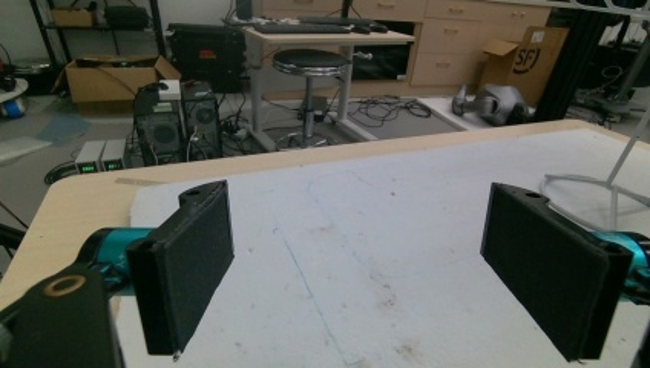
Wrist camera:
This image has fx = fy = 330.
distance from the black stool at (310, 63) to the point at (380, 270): 3.9 ft.
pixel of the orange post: Not in frame.
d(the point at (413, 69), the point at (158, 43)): 6.7 ft.
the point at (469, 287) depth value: 0.9 ft.
